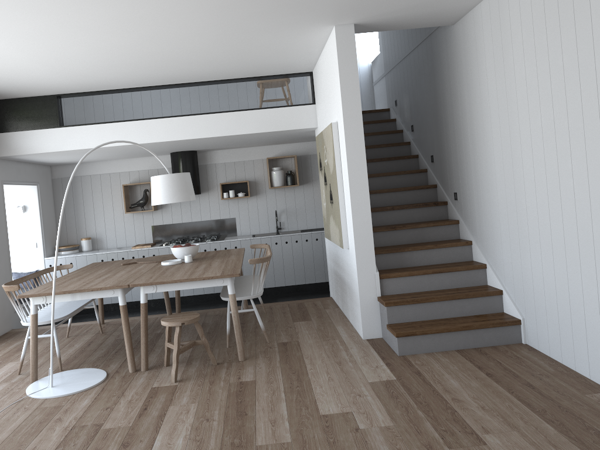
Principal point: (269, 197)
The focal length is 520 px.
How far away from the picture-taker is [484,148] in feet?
15.1

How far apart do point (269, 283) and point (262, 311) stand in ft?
5.24

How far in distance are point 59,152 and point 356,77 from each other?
3.91 meters

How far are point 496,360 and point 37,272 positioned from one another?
14.5 feet

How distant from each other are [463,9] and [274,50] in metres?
1.82

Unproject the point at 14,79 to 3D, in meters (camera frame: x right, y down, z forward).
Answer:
(-2.71, -1.24, 5.47)

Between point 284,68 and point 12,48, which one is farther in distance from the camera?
point 284,68

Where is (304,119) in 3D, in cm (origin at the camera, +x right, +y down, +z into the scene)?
(42, -96, 642)

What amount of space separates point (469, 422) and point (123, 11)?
3579 mm

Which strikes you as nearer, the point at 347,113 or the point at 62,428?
the point at 62,428

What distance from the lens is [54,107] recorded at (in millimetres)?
6331

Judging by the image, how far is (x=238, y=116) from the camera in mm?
6400

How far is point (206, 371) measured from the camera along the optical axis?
424 centimetres

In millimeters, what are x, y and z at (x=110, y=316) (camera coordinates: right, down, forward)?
(-2274, 1696, 7388)

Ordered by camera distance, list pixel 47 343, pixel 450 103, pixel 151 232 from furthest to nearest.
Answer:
1. pixel 151 232
2. pixel 47 343
3. pixel 450 103

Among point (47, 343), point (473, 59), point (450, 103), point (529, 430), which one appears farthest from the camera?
point (47, 343)

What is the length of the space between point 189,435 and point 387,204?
3.51 m

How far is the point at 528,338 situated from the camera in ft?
13.5

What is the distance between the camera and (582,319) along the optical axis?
3.40 m

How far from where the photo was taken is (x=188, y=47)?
16.1ft

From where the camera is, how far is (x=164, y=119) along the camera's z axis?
637 centimetres

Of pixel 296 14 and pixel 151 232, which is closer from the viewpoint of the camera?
pixel 296 14

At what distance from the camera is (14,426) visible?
138 inches
